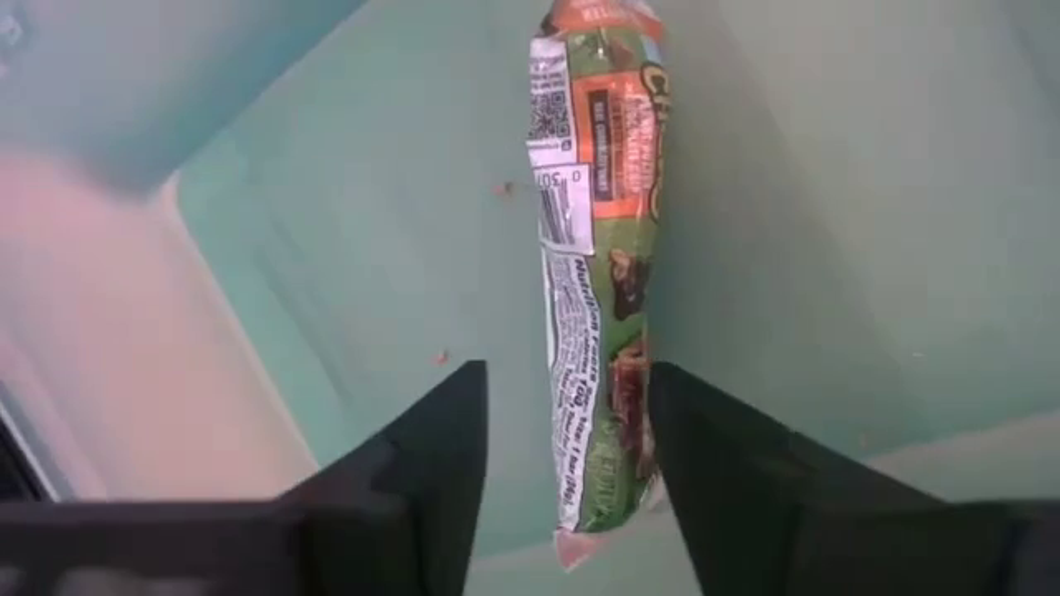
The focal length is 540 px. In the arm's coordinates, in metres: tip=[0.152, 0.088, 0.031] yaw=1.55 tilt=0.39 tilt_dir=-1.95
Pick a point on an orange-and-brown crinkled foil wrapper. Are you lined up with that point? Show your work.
Orange-and-brown crinkled foil wrapper: pixel (600, 264)
Spot straight below the gripper: (597, 363)
Offset right in the picture: about 0.001 m
Offset up in the picture: about 0.023 m
Picture right, in the arm's axes = (cos(yaw), sin(yaw)) = (cos(1.55), sin(1.55)) = (0.021, 1.000)
Picture up, in the arm's axes = (-sin(yaw), cos(yaw)) = (-1.000, 0.021)
Move = offset right * picture right + offset up * picture up = 0.001 * (0.021, 1.000) + 0.023 * (-1.000, 0.021) = (-0.023, 0.001) m
Goal = tip + move = (0.152, 0.088) + (-0.023, 0.001) = (0.129, 0.089) m
Distance to move = sqrt((-0.023)^2 + 0.001^2) = 0.023 m
Lined up (within 0.02 m)? 0.023 >= 0.02, so no
